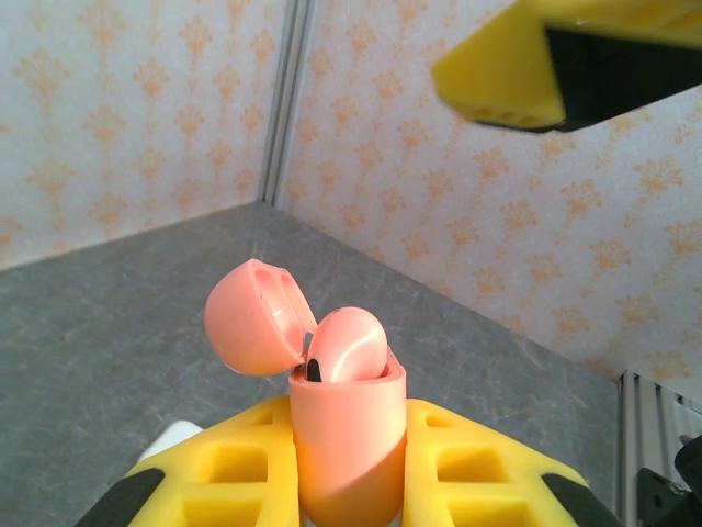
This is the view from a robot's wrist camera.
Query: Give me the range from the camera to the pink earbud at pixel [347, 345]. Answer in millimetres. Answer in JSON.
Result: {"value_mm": 78}
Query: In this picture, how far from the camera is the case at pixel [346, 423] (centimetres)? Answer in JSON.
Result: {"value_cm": 7.0}
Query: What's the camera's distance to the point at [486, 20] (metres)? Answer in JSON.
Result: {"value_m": 0.626}
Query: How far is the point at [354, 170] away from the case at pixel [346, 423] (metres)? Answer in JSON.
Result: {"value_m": 0.772}
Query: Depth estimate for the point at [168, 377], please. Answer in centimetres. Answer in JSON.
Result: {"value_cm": 44.1}
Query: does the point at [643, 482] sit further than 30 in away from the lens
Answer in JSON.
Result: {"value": false}
